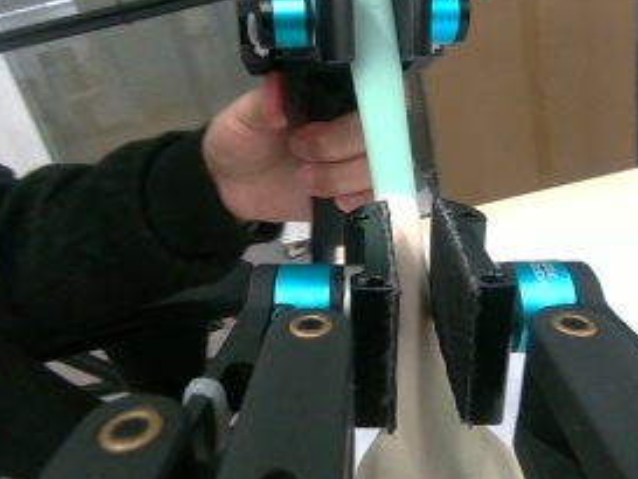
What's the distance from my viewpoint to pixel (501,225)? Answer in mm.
525mm
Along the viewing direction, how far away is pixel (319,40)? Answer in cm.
12.2cm
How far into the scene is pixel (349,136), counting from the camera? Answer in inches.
9.1in
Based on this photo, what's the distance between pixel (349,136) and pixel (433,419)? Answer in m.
0.157m
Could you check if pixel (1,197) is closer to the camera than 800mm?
yep
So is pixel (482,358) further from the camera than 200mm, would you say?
nope
